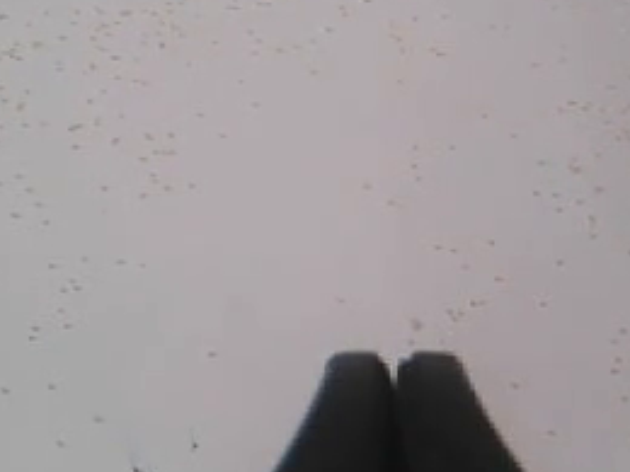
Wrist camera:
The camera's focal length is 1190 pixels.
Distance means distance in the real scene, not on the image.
pixel <308, 468> to pixel <127, 325> dist:
0.331 meters
closer one (pixel <231, 206>, pixel <308, 468>):
Pixel <308, 468>
pixel <212, 66> depth estimate:
0.491 meters
pixel <127, 325> observed depth:
0.419 meters
pixel <459, 257> camera distance:
0.433 meters
depth reading for pixel <272, 15>:
0.509 meters
range to pixel <132, 13>:
0.510 meters
